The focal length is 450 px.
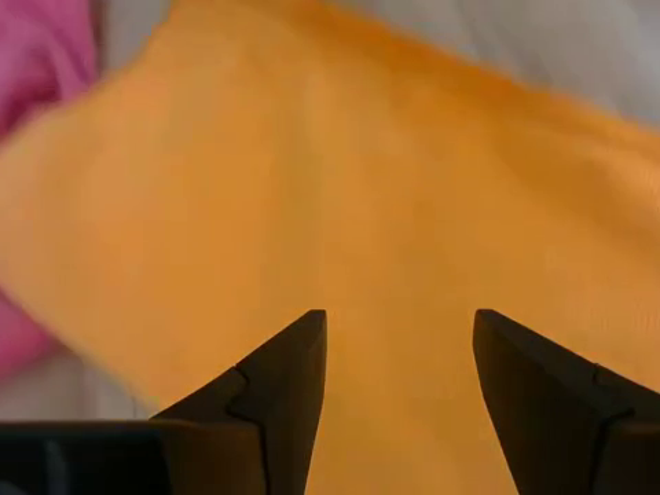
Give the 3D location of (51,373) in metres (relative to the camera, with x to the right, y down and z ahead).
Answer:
(-0.112, 0.051, 0.189)

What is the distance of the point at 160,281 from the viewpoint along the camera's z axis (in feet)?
0.647

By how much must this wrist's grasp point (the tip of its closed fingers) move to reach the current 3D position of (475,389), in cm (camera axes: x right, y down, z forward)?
(3.3, 3.3, 5.1)

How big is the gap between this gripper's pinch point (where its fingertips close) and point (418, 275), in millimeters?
73

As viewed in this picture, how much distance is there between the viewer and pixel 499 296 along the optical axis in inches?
6.70

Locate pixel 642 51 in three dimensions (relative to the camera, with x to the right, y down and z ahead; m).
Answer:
(0.152, -0.095, 0.203)

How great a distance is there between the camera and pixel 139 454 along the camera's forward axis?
0.036 meters

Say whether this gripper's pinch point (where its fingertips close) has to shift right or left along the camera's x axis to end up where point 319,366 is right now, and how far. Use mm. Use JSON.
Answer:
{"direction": "left", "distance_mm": 22}

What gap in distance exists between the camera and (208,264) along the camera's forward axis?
0.198 m

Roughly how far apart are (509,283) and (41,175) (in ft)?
0.708

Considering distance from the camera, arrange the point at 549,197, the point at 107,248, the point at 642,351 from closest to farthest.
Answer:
the point at 642,351 → the point at 549,197 → the point at 107,248

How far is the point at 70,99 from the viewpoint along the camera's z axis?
23.7 cm

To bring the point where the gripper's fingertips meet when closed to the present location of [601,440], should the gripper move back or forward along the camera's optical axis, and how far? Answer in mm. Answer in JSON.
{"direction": "back", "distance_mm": 51}

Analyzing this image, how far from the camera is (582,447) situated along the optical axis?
0.201 ft

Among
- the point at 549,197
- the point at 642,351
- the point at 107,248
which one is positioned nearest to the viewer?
the point at 642,351

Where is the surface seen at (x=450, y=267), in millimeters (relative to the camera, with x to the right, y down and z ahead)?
(49, 8, 178)

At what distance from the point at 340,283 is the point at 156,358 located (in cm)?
7.9

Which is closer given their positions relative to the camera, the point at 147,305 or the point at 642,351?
the point at 642,351

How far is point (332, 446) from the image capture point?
0.525 feet

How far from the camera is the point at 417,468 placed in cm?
15.2

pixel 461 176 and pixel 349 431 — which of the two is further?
pixel 461 176

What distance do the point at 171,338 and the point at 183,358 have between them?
1.0 cm

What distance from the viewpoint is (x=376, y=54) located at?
0.225 metres

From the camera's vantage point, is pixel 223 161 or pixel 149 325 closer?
pixel 149 325

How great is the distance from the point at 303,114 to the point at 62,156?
4.57 inches

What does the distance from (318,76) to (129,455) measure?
0.698 ft

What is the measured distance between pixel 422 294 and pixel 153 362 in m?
0.111
